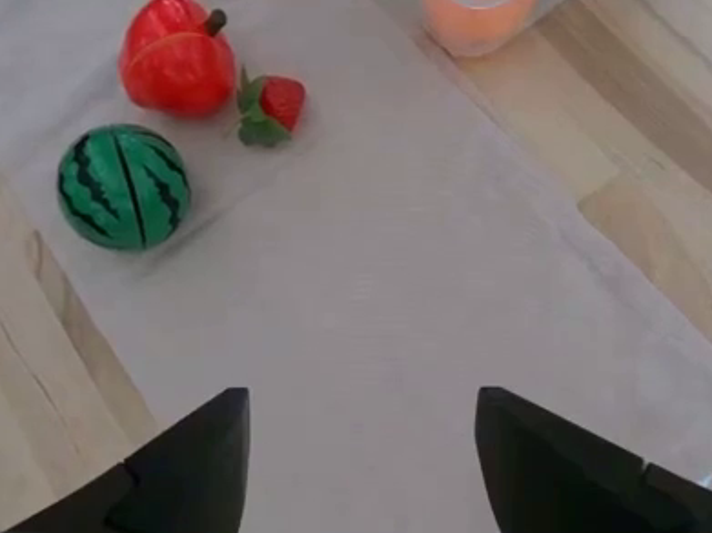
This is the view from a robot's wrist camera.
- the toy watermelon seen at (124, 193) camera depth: 10.5 inches
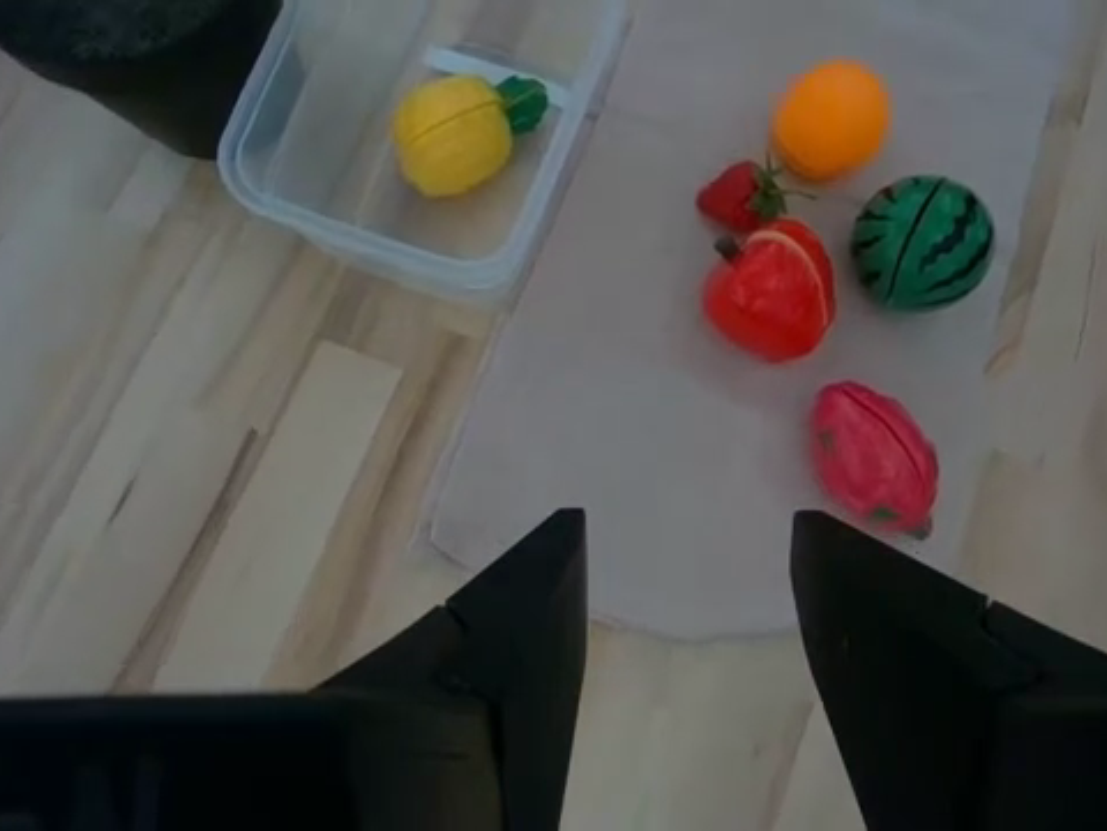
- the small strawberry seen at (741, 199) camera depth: 14.0 inches
